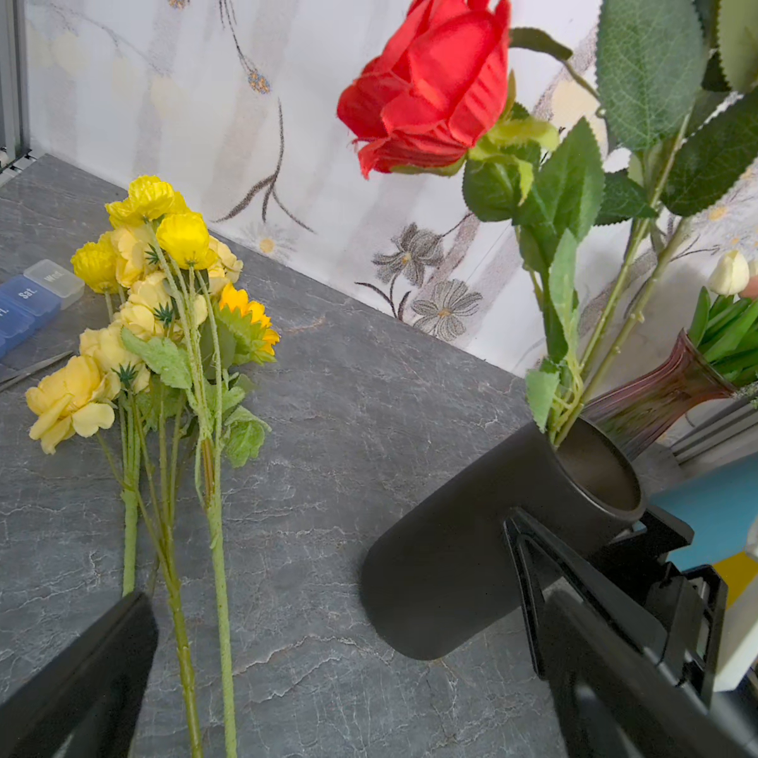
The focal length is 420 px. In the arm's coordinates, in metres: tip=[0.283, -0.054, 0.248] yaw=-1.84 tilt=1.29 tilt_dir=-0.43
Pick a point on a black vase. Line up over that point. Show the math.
Black vase: at (436, 580)
Where the gripper would land: (149, 739)
Gap right in the image ≈ 0.144 m
Gap up in the image ≈ 0.075 m
Image right, in the arm's axes = (cos(yaw), sin(yaw)) = (cos(-1.84), sin(-1.84)) = (-0.266, -0.964)
Image up, in the arm's axes = (-sin(yaw), cos(yaw)) = (0.964, -0.266)
Move = gap right × image right + gap up × image up = 0.144 × (-0.266, -0.964) + 0.075 × (0.964, -0.266) = (0.034, -0.159) m
New position = tip + move = (0.283, -0.054) + (0.034, -0.159) = (0.317, -0.213) m
Length of the move = √(0.034² + (-0.159)²) = 0.163 m
Already lined up (within 0.02 m)? 0.163 ≥ 0.02, so no
